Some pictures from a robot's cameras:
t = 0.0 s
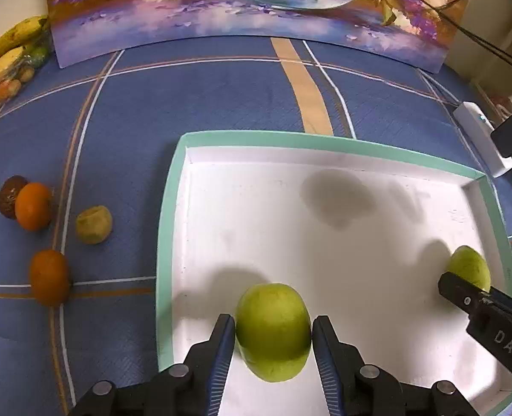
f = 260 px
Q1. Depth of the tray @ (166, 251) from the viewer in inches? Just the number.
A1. 5.2

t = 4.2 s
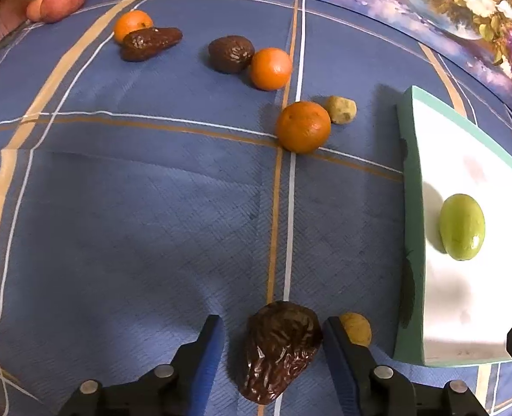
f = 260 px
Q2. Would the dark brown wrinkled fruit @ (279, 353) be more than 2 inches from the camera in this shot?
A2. Yep

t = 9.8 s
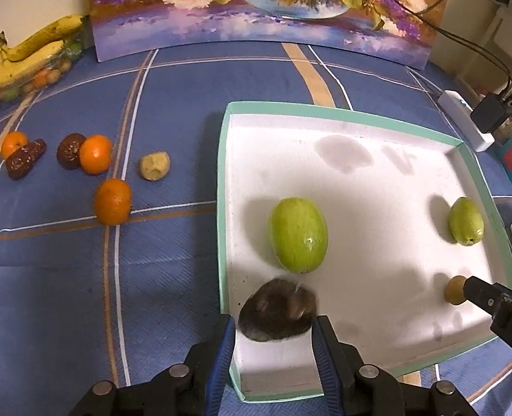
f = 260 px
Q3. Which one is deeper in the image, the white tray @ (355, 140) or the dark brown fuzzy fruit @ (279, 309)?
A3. white tray

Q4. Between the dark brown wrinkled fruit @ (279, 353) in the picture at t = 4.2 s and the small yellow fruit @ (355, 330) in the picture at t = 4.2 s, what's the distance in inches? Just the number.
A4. 1.8

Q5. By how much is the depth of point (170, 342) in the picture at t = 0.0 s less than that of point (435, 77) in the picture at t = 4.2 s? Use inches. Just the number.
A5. 5.7

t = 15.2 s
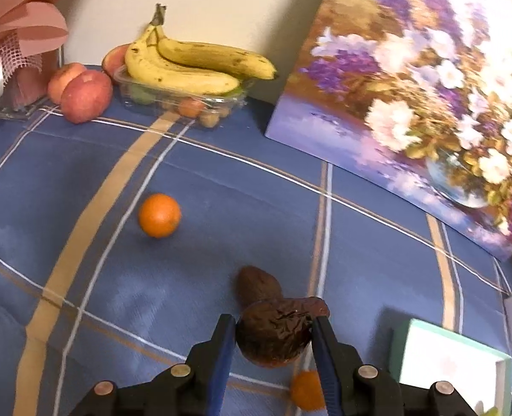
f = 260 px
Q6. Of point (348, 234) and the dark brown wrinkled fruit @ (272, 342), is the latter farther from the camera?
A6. Nope

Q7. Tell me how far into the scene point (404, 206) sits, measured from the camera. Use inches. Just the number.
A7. 14.2

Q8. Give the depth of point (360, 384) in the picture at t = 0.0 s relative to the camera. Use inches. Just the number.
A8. 2.3

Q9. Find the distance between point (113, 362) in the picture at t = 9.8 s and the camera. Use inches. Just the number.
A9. 5.4

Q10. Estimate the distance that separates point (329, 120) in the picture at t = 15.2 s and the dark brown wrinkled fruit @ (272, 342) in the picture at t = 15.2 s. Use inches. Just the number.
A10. 11.8

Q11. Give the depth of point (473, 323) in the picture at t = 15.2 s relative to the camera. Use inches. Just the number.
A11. 10.4

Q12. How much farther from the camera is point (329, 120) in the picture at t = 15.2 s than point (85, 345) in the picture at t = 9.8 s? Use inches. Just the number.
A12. 7.4

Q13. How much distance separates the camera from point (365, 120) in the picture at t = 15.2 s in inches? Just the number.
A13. 12.4

